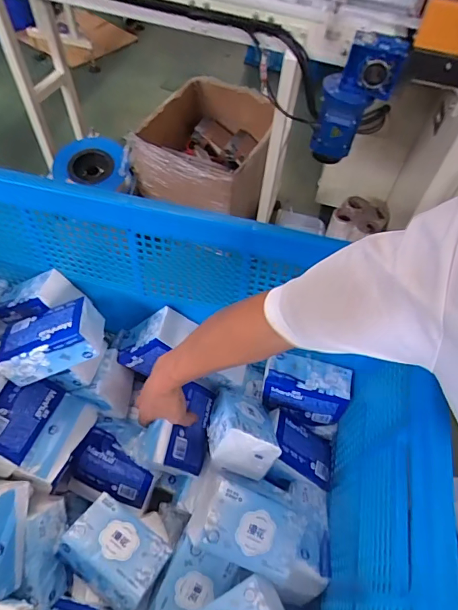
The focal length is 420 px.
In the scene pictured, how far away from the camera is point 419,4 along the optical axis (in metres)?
1.28

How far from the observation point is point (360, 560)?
1.566 feet

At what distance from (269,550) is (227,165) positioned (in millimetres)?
2069

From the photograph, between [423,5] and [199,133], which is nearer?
[423,5]

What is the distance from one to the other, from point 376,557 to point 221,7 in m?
1.52

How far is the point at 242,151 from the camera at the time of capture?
225.2cm

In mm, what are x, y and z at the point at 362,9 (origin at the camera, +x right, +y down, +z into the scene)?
(386, -853, 1210)

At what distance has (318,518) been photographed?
0.65m

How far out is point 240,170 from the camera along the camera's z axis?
1661mm

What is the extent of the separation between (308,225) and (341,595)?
204.8 centimetres

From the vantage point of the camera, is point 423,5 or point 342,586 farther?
point 423,5

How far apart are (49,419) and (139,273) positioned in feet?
0.89

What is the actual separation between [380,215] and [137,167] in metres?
1.14

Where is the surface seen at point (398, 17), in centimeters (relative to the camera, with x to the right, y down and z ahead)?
(50.6, -85.9, 125.1)

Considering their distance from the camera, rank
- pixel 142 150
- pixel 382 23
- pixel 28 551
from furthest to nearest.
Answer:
pixel 142 150 > pixel 382 23 > pixel 28 551

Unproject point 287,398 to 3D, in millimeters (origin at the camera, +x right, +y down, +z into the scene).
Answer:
(99, 157, 705)

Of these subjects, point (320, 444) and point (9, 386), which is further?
point (320, 444)

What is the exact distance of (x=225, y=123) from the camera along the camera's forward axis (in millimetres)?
2401

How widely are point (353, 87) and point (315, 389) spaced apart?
985 millimetres

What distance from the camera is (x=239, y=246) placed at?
0.54m

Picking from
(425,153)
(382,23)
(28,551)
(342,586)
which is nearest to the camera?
(342,586)

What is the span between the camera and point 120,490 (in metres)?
0.70

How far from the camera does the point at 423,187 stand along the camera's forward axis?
5.286 feet
